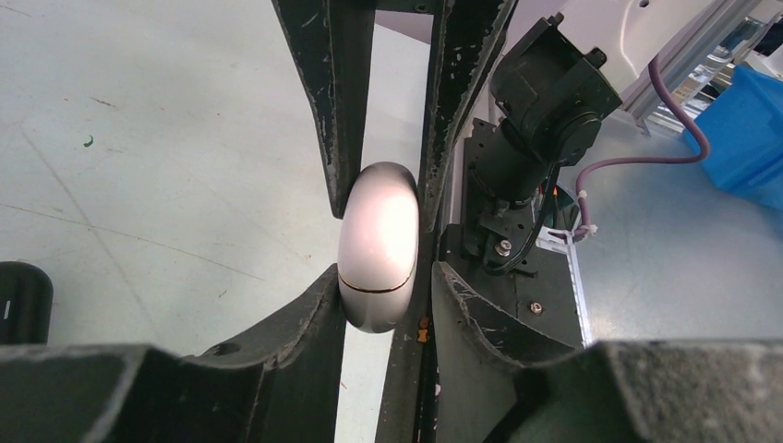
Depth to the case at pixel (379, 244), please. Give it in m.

about 0.107 metres

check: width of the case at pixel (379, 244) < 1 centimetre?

no

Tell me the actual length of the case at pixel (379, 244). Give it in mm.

about 53 millimetres

